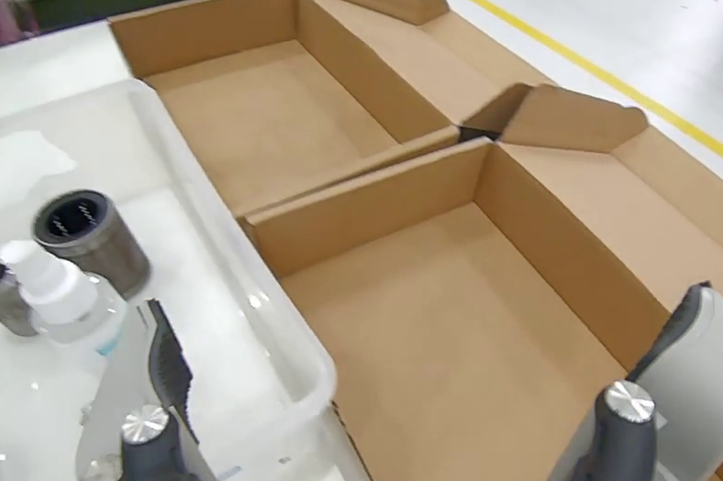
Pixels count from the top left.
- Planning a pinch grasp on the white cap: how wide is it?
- roughly 2.5 cm
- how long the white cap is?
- roughly 4.8 cm
